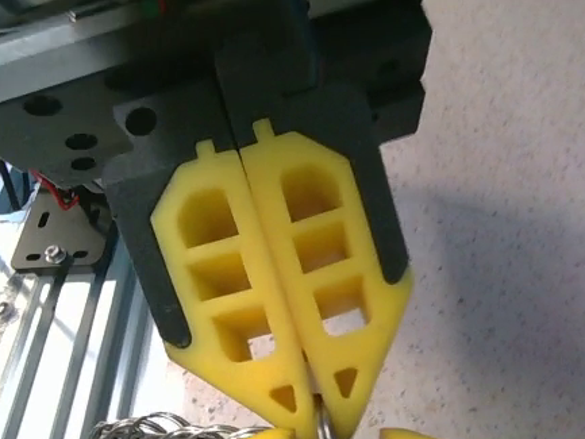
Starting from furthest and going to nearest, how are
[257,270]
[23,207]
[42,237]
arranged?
[23,207] > [42,237] > [257,270]

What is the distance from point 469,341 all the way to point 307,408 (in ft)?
0.80

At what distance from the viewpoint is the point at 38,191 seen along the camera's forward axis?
17.12 inches

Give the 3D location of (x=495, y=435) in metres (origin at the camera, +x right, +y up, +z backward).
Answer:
(0.114, -0.121, -0.280)

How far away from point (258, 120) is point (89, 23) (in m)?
0.04

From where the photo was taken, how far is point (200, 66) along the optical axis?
4.36 inches

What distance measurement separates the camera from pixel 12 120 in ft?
0.36

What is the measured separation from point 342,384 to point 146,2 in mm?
84

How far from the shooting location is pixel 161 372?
0.34 meters

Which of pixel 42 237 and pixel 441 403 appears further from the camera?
pixel 42 237

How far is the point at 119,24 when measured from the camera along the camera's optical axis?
4.21 inches

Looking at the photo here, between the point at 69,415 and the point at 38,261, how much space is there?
4.75 inches

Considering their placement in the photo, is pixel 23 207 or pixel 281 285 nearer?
pixel 281 285

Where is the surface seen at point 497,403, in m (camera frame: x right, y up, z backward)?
(0.119, -0.107, -0.292)

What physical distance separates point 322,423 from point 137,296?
0.30 meters

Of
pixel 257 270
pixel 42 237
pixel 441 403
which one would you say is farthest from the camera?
pixel 42 237

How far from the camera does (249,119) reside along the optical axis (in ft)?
0.34

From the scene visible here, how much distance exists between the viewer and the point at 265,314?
105 millimetres

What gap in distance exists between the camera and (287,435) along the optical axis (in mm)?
86

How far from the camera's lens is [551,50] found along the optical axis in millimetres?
494

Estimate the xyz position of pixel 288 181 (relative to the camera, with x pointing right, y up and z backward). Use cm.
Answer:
(-0.1, 0.7, -10.6)

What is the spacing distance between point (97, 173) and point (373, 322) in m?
0.08

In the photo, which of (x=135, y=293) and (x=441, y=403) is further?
(x=135, y=293)
